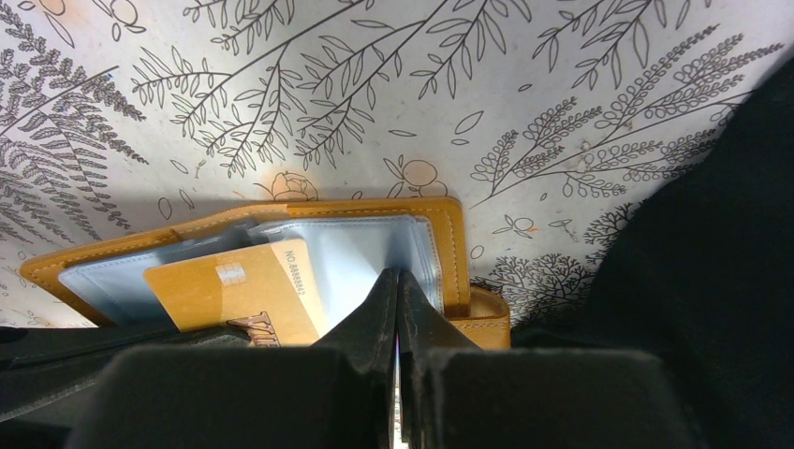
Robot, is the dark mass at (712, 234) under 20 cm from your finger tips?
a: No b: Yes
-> b
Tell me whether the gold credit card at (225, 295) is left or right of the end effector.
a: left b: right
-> a
